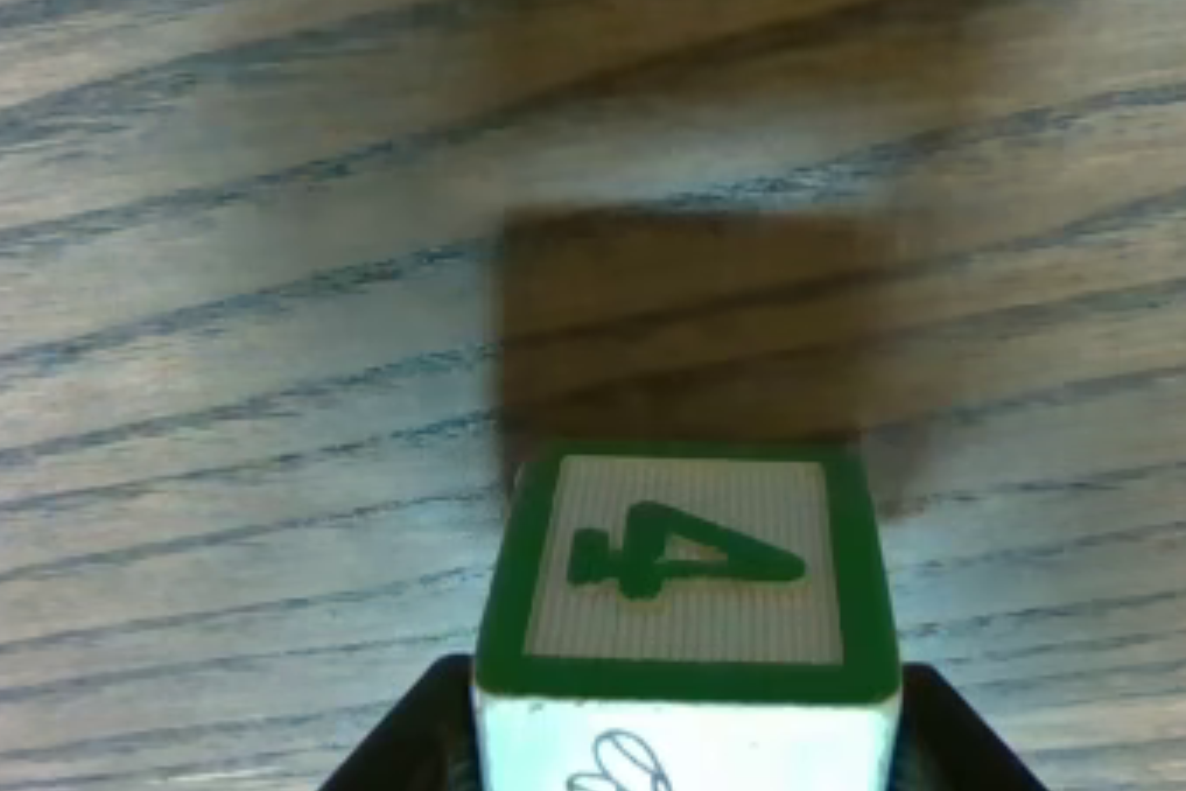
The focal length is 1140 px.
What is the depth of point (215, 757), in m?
0.12
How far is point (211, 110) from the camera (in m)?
0.09
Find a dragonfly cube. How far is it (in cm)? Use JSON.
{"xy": [683, 694], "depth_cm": 7.7}
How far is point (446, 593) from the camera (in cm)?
11.1
